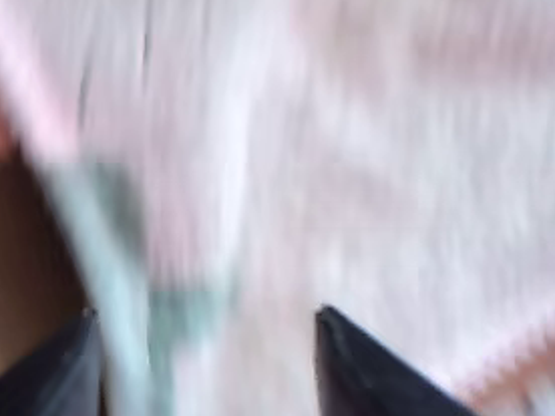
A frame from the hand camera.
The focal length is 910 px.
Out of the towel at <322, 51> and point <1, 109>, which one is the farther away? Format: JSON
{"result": "towel at <322, 51>"}

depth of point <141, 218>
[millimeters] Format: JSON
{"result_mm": 225}

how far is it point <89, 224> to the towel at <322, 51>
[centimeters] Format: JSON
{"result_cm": 8.2}

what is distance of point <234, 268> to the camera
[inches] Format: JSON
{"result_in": 9.4}

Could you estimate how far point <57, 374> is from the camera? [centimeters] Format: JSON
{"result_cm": 10.9}

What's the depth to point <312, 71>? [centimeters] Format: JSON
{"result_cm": 25.0}

